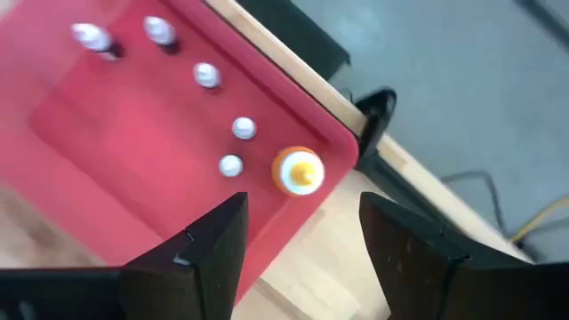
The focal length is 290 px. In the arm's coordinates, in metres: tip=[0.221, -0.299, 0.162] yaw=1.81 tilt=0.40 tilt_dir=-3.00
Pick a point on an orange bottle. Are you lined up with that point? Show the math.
Orange bottle: pixel (298, 172)
Going straight down, the gripper lands at: (295, 193)
Offset right in the image ≈ 0.001 m
Offset up in the image ≈ 0.013 m
Image right, in the arm's axes = (cos(yaw), sin(yaw)) = (cos(1.81), sin(1.81)) = (-0.237, 0.972)
Image up, in the arm's axes = (-sin(yaw), cos(yaw)) = (-0.972, -0.237)
Move = offset right · image right + offset up · image up = 0.001 · (-0.237, 0.972) + 0.013 · (-0.972, -0.237) = (-0.013, -0.002) m
Goal = tip + move = (0.221, -0.299) + (-0.013, -0.002) = (0.208, -0.301) m
Length of the move = √((-0.013)² + (-0.002)²) = 0.013 m
Lined up (within 0.02 m)? 0.013 < 0.02, so yes
